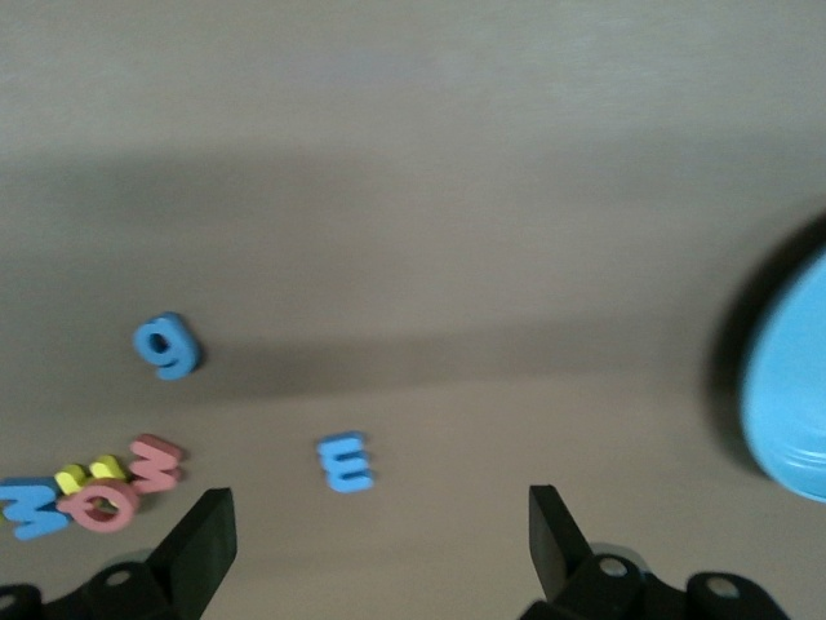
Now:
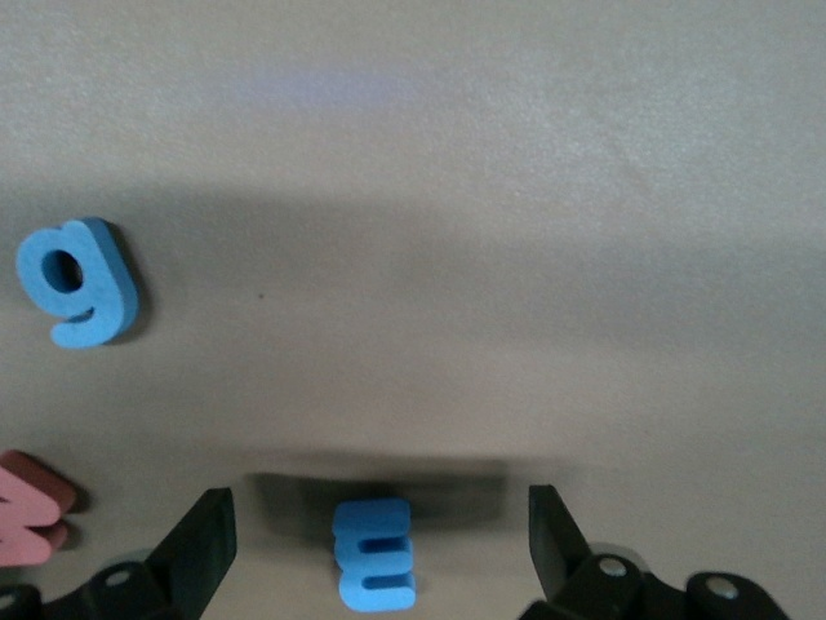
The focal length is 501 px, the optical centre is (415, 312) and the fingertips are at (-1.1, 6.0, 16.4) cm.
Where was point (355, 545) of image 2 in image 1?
[332, 458]
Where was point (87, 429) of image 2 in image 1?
[181, 418]
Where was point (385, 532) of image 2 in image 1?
[348, 450]
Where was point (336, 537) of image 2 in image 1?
[321, 455]
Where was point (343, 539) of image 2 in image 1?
[325, 455]
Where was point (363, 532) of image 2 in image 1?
[335, 451]
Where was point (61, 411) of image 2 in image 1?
[166, 410]
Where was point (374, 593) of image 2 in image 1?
[348, 481]
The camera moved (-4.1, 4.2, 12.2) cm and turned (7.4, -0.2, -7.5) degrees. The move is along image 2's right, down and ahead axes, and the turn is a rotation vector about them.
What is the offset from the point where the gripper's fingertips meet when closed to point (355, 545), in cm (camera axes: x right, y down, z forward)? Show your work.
Same point in image 1: (332, 458)
Lens distortion: small
Without the rotation = (332, 458) rotated by (-7.4, 0.2, 7.5) degrees = (306, 518)
Disparity in x = 306 - 355 = -49 px
Pixels from centre = 306 - 415 = -109 px
Depth = (focal length * move right - pixels from centre * move ahead) / disparity = (501 * (-4.1) - (-109) * 12.2) / (-49) = (-2054.1 - (-1329.8)) / (-49) = -724.3 / (-49) = 14.8 cm
Right of the camera = (x - centre x) * depth / focal length = (355 - 415) * 14.8 / 501 = -1.8 cm
Down from the camera = (y - centre y) * depth / focal length = (545 - 312) * 14.8 / 501 = 6.9 cm
Offset = (right, down, depth) - fingertips = (-1.8, 6.9, 14.8) - (-1.1, 6.0, 16.4) = (-0.7, 0.9, -1.6) cm
Between the fingers? yes
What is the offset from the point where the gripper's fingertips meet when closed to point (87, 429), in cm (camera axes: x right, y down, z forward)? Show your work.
Same point in image 1: (181, 418)
Lens distortion: small
Without the rotation = (181, 418) rotated by (-7.4, 0.2, 7.5) degrees = (159, 455)
Disparity in x = 159 - 87 = 72 px
Pixels from centre = 159 - 415 = -256 px
Depth = (focal length * move right - pixels from centre * move ahead) / disparity = (501 * (-4.1) - (-256) * 12.2) / 72 = (-2054.1 - (-3123.2)) / 72 = 1069.1 / 72 = 14.8 cm
Right of the camera = (x - centre x) * depth / focal length = (87 - 415) * 14.8 / 501 = -9.7 cm
Down from the camera = (y - centre y) * depth / focal length = (429 - 312) * 14.8 / 501 = 3.5 cm
Offset = (right, down, depth) - fingertips = (-9.7, 3.5, 14.8) - (-1.1, 6.0, 16.4) = (-8.6, -2.5, -1.6) cm
Between the fingers? no
